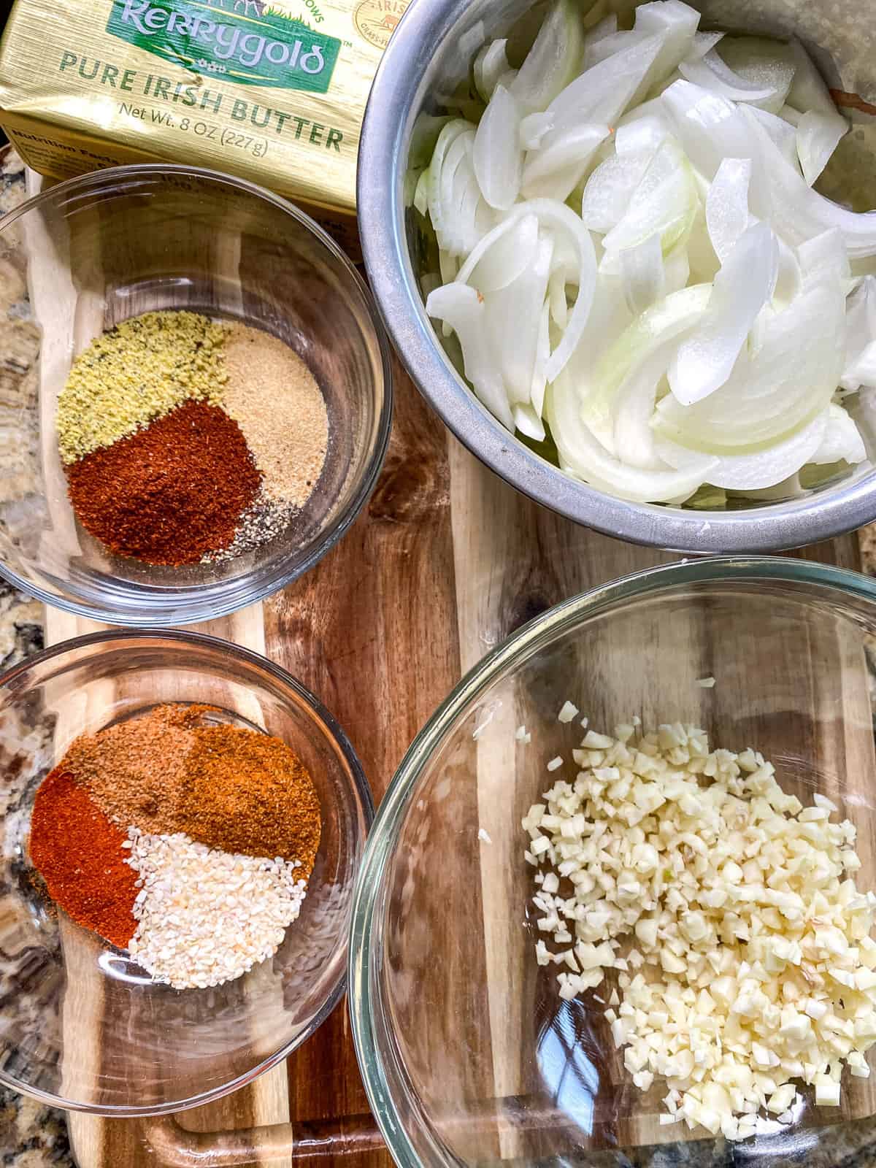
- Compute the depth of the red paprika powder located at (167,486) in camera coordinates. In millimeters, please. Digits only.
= 405
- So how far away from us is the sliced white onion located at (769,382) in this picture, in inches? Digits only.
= 13.8
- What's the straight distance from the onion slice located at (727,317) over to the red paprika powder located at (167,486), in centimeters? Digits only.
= 16.2
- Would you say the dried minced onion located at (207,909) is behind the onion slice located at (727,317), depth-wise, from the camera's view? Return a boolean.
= True
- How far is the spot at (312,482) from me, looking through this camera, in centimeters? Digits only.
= 41.5
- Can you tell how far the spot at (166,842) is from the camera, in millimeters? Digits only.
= 412
